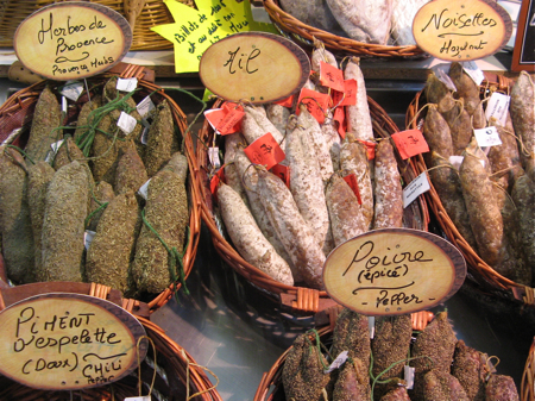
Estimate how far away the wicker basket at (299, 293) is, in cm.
71.9
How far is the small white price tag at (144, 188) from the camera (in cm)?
72.6
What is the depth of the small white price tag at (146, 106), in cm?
83.6
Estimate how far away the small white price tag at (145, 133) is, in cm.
82.1
